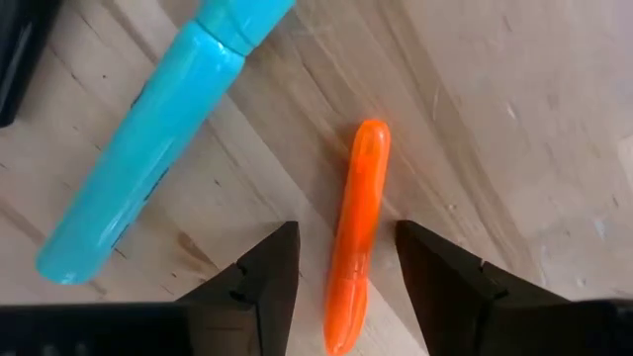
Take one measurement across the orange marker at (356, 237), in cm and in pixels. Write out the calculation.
True size ≈ 1.3 cm
Opposite edges: (335, 234), (373, 240)
Size in the image = √((373 − 335)² + (240 − 234)²) = 38 px
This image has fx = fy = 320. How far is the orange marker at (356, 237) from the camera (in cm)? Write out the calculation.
Distance from the camera = focal length × true size / size in the image = 320 × 1.3 / 38 = 10.9 cm
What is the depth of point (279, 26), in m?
0.087
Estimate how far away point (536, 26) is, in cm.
8.4
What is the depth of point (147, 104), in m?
0.081
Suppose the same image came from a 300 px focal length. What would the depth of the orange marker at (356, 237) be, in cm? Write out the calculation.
Distance from the camera = focal length × true size / size in the image = 300 × 1.3 / 38 = 10.3 cm
